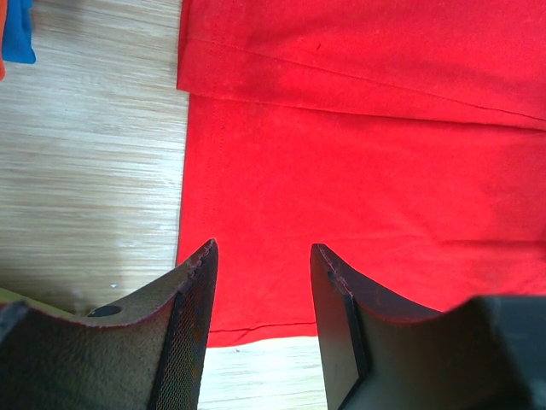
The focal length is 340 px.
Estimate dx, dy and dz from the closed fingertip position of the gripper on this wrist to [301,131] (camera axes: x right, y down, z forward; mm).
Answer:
(22, -69, 79)

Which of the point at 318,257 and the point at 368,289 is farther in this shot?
the point at 318,257

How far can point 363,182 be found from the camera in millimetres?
260

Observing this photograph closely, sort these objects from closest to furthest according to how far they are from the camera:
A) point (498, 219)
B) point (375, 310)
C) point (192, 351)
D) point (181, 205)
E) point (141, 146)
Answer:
point (375, 310) < point (192, 351) < point (141, 146) < point (181, 205) < point (498, 219)

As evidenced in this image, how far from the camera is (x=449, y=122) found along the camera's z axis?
0.812 feet

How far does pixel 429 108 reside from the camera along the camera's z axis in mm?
238

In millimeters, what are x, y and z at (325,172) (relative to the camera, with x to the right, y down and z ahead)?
(38, -25, 248)

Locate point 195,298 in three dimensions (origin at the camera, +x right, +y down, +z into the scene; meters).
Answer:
(-0.024, 0.028, 0.101)

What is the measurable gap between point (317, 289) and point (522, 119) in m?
0.24

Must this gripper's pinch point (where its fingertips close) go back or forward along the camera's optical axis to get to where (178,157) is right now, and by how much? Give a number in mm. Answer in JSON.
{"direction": "forward", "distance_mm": 70}

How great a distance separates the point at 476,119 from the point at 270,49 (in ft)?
0.55

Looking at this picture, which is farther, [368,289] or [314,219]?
[314,219]

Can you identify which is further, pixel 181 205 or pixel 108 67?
pixel 181 205

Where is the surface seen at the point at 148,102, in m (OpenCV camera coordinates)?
(-0.074, -0.062, 0.198)

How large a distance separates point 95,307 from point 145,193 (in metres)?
0.11

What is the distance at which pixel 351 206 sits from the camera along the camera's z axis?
0.27 meters

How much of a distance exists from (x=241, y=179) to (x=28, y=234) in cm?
14.8

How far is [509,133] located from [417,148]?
0.08 m

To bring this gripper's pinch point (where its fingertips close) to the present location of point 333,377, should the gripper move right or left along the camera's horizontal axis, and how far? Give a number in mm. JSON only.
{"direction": "right", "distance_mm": 21}

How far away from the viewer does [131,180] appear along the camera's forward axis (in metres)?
0.22

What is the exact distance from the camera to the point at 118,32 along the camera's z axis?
0.582ft

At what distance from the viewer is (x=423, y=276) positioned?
33.0 centimetres

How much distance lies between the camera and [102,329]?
0.04 meters

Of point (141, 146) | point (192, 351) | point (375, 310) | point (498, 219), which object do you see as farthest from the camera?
point (498, 219)

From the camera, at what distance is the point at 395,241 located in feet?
0.98

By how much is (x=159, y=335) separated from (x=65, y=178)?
18.4 cm

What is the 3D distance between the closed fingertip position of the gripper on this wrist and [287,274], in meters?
0.15
